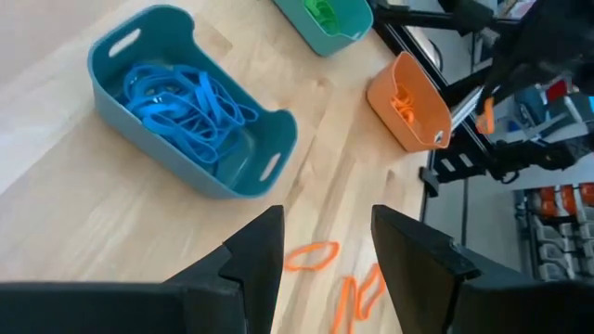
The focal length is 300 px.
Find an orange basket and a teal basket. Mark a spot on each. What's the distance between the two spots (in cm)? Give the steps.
Orange basket: pixel (405, 100), depth ≈ 51.8 cm
Teal basket: pixel (151, 38), depth ≈ 23.9 cm
Difference across the image ≈ 30.1 cm
Depth difference = 51.8 − 23.9 = 27.9 cm
Distance = √(difference across the image² + depth difference²) = √(30.1² + 27.9²) = 41.0 cm
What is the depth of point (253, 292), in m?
0.07
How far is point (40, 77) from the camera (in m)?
0.22
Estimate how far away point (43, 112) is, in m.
0.21
